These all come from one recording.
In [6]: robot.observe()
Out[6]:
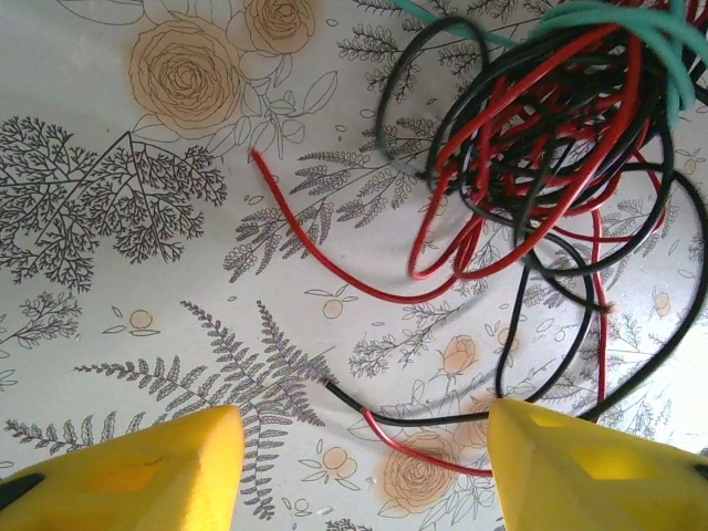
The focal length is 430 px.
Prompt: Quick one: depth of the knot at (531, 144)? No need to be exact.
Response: 15 centimetres

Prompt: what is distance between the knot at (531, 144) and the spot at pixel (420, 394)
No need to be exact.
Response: 12 centimetres

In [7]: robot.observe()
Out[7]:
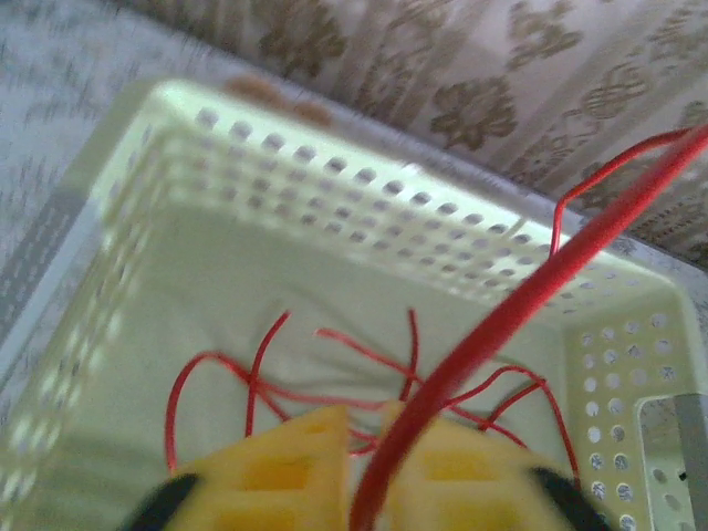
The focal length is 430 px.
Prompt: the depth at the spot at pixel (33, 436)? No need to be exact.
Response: 15 centimetres

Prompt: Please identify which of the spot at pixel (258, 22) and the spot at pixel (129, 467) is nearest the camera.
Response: the spot at pixel (129, 467)

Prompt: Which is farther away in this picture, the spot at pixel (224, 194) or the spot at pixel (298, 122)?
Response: the spot at pixel (224, 194)

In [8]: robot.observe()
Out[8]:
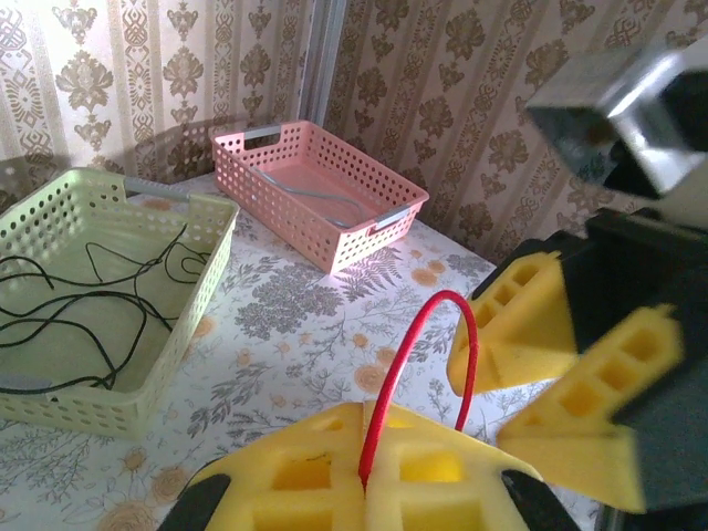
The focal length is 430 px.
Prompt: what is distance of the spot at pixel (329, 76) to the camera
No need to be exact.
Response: 84 centimetres

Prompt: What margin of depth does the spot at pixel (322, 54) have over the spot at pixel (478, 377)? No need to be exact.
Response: 63 centimetres

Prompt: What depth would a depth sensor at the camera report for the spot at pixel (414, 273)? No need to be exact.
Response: 65 centimetres

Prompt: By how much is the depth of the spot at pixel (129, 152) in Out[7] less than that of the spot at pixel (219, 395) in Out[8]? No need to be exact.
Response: 26 centimetres

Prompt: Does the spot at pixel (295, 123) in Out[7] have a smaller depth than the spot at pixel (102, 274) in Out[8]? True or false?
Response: true

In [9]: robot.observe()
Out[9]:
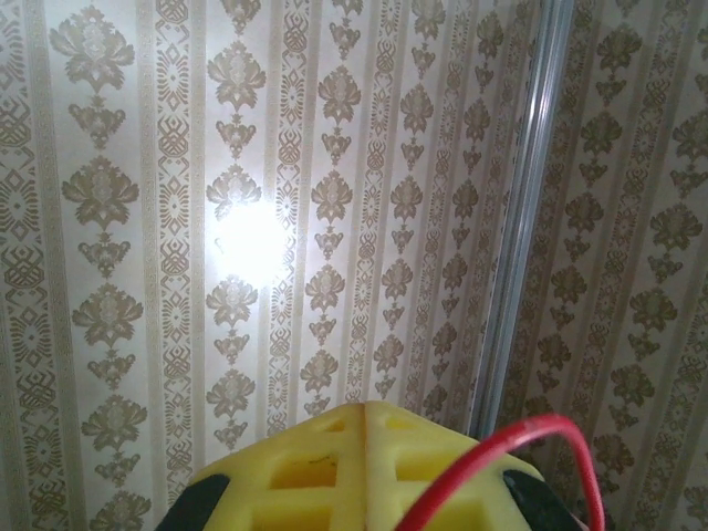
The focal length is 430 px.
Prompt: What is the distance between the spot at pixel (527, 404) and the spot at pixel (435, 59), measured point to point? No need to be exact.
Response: 69 centimetres

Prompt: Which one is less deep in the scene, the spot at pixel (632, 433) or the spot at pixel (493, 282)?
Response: the spot at pixel (632, 433)

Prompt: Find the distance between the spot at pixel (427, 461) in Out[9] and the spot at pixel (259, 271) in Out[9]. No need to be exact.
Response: 52 centimetres

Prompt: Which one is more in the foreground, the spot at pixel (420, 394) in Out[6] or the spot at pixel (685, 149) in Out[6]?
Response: the spot at pixel (420, 394) in Out[6]

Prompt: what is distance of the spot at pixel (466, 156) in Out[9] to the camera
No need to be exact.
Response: 74 centimetres

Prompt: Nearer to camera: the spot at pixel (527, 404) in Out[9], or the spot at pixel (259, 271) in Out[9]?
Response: the spot at pixel (259, 271) in Out[9]

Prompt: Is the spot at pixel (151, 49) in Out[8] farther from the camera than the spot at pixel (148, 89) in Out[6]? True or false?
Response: true

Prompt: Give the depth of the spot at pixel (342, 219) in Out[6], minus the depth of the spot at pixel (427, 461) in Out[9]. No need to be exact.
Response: 11 centimetres

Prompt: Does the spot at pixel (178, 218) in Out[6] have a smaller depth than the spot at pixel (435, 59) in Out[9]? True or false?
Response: true

